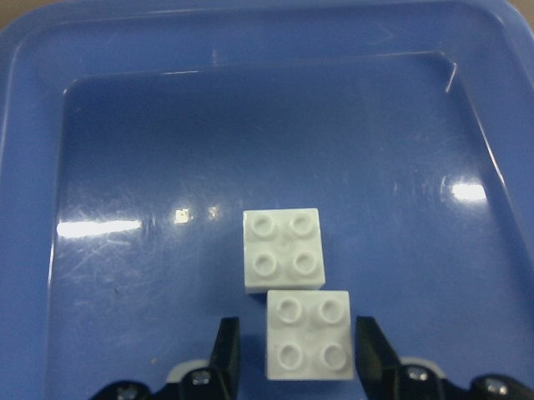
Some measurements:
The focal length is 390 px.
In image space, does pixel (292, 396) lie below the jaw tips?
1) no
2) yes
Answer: 2
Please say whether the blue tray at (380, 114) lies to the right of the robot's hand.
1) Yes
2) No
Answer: 1
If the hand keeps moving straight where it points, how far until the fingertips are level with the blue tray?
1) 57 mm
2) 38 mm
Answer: 1
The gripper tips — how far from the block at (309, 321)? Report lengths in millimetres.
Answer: 19 mm
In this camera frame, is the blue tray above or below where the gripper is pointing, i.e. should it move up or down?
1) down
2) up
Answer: 2
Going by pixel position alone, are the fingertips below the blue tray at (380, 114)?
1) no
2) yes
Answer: 2
